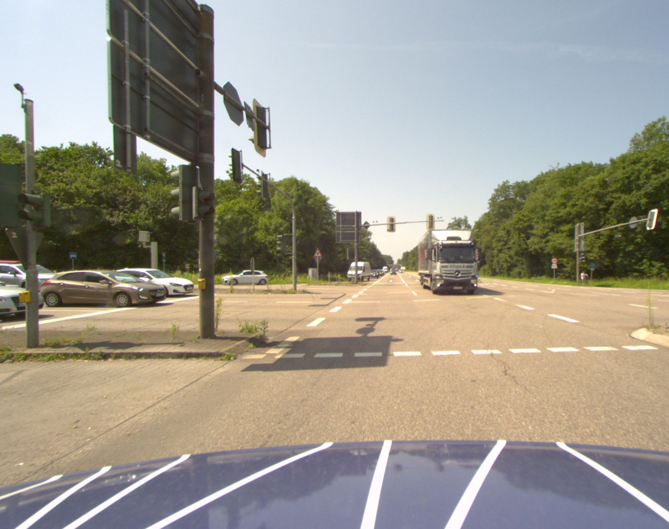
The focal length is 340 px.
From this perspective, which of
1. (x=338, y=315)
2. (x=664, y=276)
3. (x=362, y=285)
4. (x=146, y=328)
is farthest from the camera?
(x=664, y=276)

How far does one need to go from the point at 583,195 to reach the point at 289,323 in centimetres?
4476

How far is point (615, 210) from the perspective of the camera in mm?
35022

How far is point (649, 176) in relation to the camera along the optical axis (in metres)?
32.0

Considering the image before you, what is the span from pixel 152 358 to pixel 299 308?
8.05m

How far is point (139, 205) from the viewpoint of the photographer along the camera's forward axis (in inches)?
1612

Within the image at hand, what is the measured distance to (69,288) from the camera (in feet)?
48.2

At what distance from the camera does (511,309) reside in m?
11.8

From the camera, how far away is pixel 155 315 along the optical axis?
13034 millimetres

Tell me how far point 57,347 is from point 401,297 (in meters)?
13.5

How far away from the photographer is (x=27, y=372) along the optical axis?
6.53 m

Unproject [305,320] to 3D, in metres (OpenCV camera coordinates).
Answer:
(-0.83, 1.82, 11.24)

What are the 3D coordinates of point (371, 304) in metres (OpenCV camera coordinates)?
(1.81, 1.83, 15.19)

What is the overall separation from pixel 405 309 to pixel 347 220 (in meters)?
19.9

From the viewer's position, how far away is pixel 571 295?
1774cm

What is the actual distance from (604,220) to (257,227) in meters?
41.7

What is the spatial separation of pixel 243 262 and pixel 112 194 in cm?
1460

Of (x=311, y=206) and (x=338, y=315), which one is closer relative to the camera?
(x=338, y=315)

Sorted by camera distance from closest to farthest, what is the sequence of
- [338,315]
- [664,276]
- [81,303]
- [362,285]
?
[338,315], [81,303], [362,285], [664,276]

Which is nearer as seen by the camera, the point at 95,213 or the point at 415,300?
the point at 415,300

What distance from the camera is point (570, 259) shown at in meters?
39.8

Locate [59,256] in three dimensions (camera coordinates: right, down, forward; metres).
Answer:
(-27.91, -0.71, 40.49)

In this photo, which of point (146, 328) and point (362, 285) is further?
point (362, 285)
